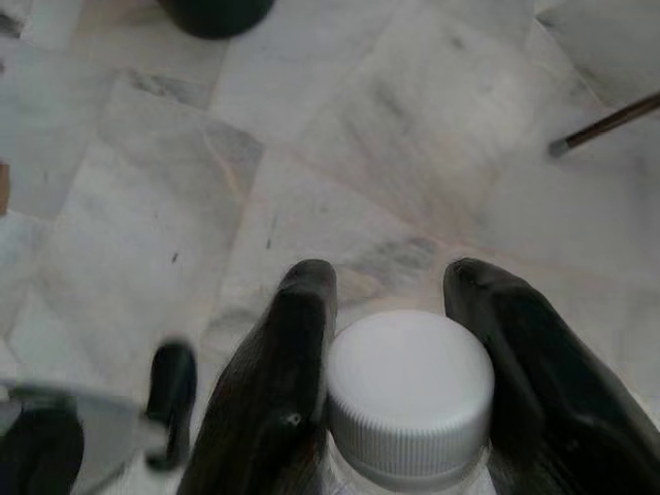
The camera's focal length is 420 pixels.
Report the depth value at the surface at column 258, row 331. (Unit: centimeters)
6.6 centimeters
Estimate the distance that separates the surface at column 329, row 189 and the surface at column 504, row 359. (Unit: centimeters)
65.1 centimeters
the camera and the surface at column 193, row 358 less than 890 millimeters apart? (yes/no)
Yes
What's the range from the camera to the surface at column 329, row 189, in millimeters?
705 millimeters
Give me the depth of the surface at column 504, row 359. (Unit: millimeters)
64 millimeters
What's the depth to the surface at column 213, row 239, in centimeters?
70.2 centimeters
